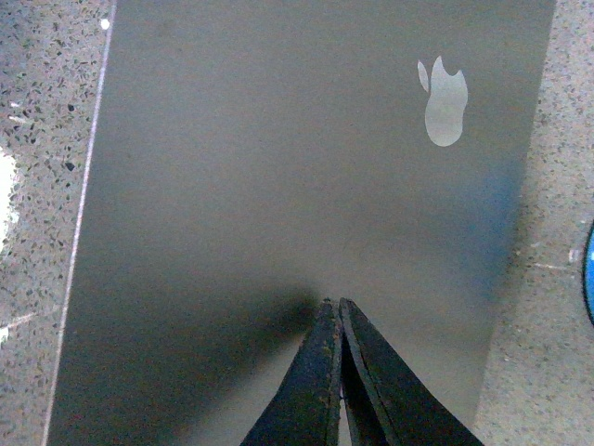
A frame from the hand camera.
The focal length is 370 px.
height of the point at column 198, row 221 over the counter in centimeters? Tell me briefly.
It's 10.3 cm up.

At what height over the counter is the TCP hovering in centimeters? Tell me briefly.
The tips are 9.1 cm up.

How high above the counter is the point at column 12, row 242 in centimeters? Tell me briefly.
It's 0.0 cm up.

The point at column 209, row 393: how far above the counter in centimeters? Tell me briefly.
Its height is 10.0 cm.

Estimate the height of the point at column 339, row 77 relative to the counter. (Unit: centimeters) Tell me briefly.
Its height is 8.9 cm.

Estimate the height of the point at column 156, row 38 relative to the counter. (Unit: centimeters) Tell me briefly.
Its height is 10.6 cm.

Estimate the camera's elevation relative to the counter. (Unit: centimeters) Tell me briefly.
It's 18.6 cm up.

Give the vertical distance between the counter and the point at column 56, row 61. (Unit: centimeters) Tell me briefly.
It's 0.0 cm up.

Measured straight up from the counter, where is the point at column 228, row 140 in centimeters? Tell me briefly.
It's 10.1 cm up.

